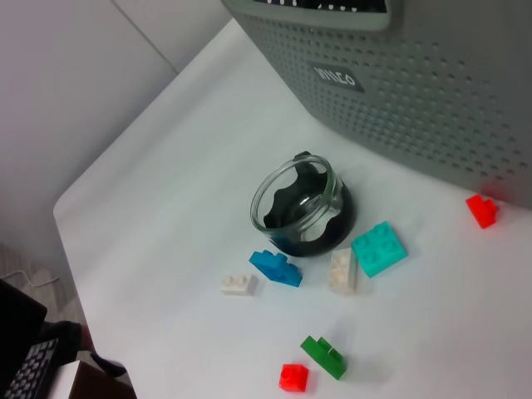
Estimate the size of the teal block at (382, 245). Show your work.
Real size ≈ 3.2 cm
Opposite edges: (358, 260), (397, 237)
Apparent size = √((397 − 358)² + (260 − 237)²) = 45 px
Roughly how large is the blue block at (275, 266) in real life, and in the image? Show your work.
Real size ≈ 3.9 cm
Opposite edges: (260, 253), (298, 286)
Apparent size = √((298 − 260)² + (286 − 253)²) = 50 px
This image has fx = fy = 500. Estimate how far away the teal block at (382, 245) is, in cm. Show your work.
Distance from the camera = focal length × real size / apparent size = 500 × 3.2 / 45 = 35.6 cm
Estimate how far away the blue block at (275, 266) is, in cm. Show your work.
Distance from the camera = focal length × real size / apparent size = 500 × 3.9 / 50 = 39.0 cm
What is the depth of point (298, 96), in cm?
46.3
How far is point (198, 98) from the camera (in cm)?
71.5
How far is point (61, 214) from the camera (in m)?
0.765
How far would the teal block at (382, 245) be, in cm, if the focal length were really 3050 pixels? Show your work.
Distance from the camera = focal length × real size / apparent size = 3050 × 3.2 / 45 = 216.9 cm
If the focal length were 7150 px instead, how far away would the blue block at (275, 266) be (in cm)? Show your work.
Distance from the camera = focal length × real size / apparent size = 7150 × 3.9 / 50 = 557.7 cm
